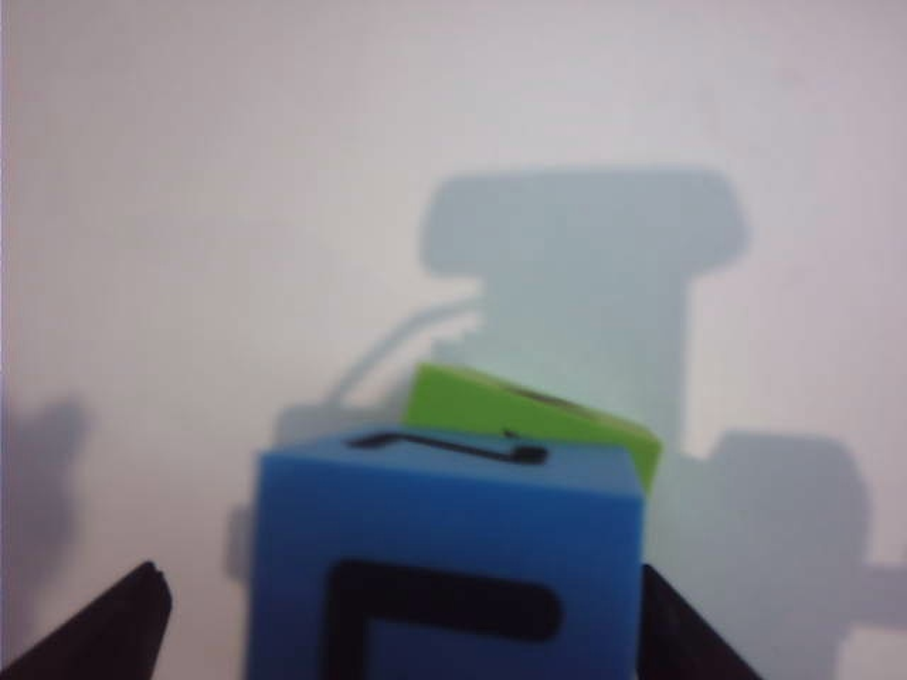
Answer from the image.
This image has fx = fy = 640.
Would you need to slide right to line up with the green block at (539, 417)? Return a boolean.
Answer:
True
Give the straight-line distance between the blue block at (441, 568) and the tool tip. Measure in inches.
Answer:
About 0.7 in
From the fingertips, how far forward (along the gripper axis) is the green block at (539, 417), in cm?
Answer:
About 4.3 cm
